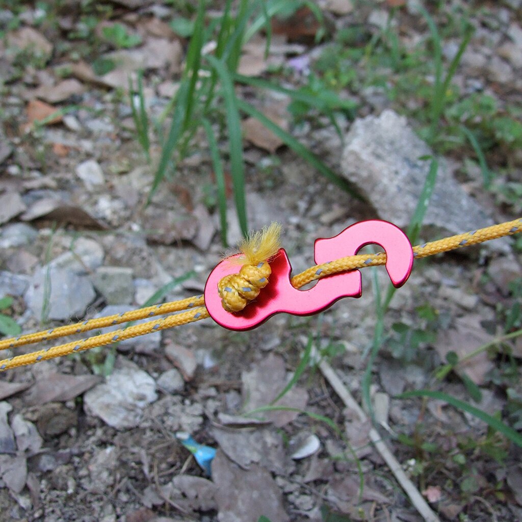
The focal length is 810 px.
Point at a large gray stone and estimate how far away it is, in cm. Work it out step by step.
Position in the image: (405, 177)
Edge pixels: (349, 131), (475, 229)
Size in pixels = √((475 - 349)² + (229 - 131)²) = 160 px
Physical size ≈ 7.2 cm
Depth = focal length · physical size / size in pixels = 810 · 7.2 / 160 = 36.5 cm
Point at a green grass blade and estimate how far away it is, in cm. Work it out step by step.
Position in the image: (392, 289)
Edge pixels: (371, 417), (434, 158)
Size in pixels = √((434 - 371)² + (417 - 158)²) = 267 px
Physical size ≈ 10.4 cm
Depth = focal length · physical size / size in pixels = 810 · 10.4 / 267 = 31.6 cm
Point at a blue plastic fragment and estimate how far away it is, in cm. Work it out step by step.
Position in the image: (198, 451)
Edge pixels: (180, 432), (211, 473)
Size in pixels = √((211 - 180)² + (473 - 432)²) = 51 px
Physical size ≈ 1.9 cm
Depth = focal length · physical size / size in pixels = 810 · 1.9 / 51 = 30.2 cm
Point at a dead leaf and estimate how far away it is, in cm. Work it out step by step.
Position in the image: (61, 214)
Edge pixels: (29, 208), (105, 227)
Size in pixels = √((105 - 29)² + (227 - 208)²) = 78 px
Physical size ≈ 3.4 cm
Depth = focal length · physical size / size in pixels = 810 · 3.4 / 78 = 35.3 cm
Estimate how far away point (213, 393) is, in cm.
30.9
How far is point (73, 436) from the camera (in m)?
0.290
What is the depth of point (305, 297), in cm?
24.5
